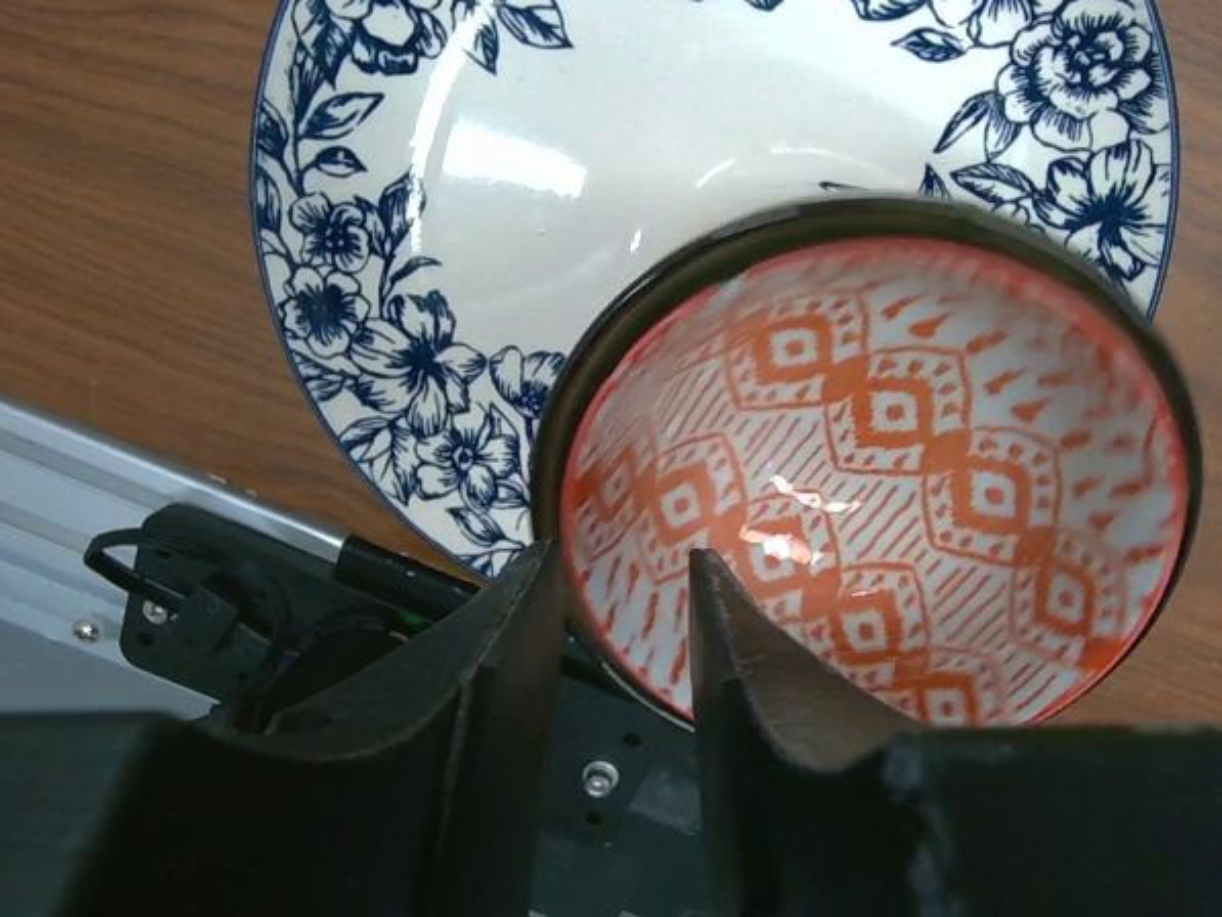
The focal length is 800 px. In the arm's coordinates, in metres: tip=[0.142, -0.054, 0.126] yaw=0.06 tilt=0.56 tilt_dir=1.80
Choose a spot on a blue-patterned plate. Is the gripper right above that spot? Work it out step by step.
Blue-patterned plate: pixel (502, 119)
Going straight down, the gripper lands at: (642, 508)
Gap right in the picture ≈ -0.039 m
Gap up in the picture ≈ 0.082 m
Picture right, in the arm's axes = (cos(yaw), sin(yaw)) = (cos(0.06), sin(0.06)) = (0.998, 0.060)
Picture up, in the arm's axes = (-sin(yaw), cos(yaw)) = (-0.060, 0.998)
Move = gap right × picture right + gap up × picture up = -0.039 × (0.998, 0.060) + 0.082 × (-0.060, 0.998) = (-0.044, 0.079) m
Goal = tip + move = (0.142, -0.054) + (-0.044, 0.079) = (0.098, 0.025) m
Length of the move = √((-0.044)² + 0.079²) = 0.090 m
Lined up (within 0.02 m)? 0.090 ≥ 0.02, so no
